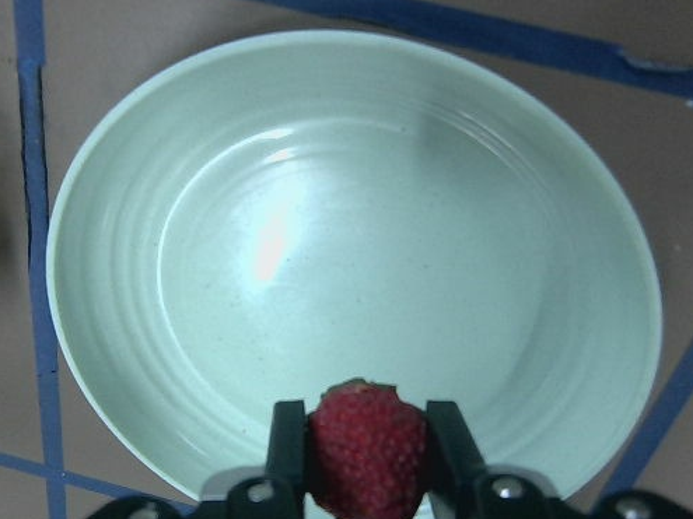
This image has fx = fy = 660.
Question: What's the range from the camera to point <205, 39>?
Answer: ~0.194 m

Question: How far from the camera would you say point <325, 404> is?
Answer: ~0.145 m

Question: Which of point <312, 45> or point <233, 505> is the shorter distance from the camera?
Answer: Point <233, 505>

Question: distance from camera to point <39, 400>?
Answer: ~0.279 m

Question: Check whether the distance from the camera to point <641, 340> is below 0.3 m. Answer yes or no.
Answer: Yes

